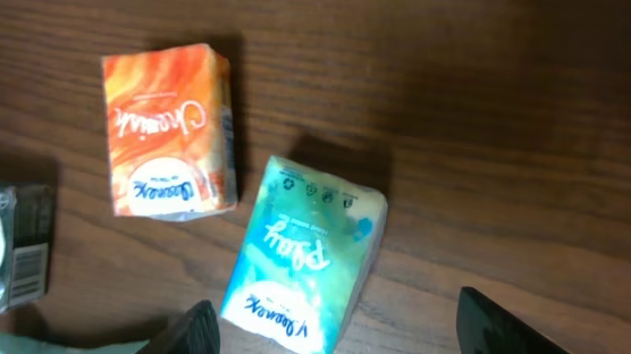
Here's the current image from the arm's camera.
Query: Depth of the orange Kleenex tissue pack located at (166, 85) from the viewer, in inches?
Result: I'd estimate 6.2 inches.
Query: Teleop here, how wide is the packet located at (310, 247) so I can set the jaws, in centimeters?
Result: It's about 5.1 centimeters across.
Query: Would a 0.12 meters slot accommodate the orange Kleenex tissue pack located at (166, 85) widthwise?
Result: yes
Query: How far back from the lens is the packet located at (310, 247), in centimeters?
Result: Its depth is about 14.6 centimeters.
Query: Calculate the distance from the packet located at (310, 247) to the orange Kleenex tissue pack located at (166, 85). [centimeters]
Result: 9.3 centimeters
